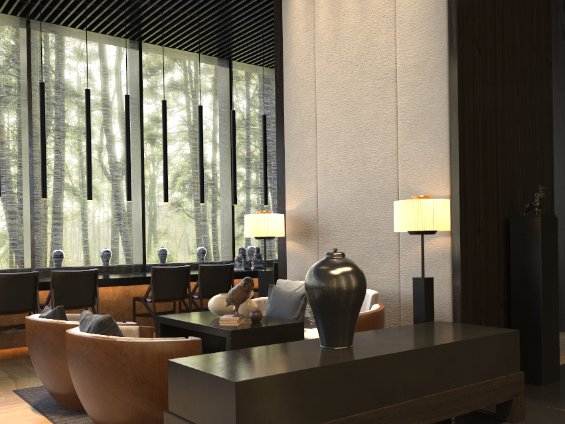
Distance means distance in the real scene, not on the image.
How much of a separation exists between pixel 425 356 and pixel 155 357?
52.5 inches

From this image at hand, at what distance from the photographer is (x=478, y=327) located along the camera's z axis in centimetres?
346

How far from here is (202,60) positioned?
9.35 m

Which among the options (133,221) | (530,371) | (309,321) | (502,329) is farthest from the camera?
(133,221)

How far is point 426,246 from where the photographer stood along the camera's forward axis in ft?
14.2

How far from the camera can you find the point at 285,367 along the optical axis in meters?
2.43

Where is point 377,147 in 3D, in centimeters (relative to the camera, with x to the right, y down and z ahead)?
(76, -52, 475)

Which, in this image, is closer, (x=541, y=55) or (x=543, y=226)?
(x=543, y=226)

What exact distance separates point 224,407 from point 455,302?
2.35 m

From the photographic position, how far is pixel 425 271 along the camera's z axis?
432 centimetres

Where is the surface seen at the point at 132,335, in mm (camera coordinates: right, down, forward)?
(-903, 745, 3497)

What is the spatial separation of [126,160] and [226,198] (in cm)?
257

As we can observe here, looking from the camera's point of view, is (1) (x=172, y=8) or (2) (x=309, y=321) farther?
(1) (x=172, y=8)

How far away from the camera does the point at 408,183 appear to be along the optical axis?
4.48 m

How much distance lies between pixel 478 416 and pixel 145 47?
712cm

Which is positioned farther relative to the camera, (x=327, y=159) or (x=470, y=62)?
(x=327, y=159)

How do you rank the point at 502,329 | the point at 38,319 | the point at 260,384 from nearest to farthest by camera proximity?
the point at 260,384 < the point at 502,329 < the point at 38,319

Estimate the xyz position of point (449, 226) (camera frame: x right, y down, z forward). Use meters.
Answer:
(1.12, 0.10, 3.94)

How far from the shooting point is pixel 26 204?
24.7 feet

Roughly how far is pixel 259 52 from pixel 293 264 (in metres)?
4.52

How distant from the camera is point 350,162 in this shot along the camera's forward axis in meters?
4.99

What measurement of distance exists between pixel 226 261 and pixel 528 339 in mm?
5666

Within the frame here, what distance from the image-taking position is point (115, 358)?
2848mm
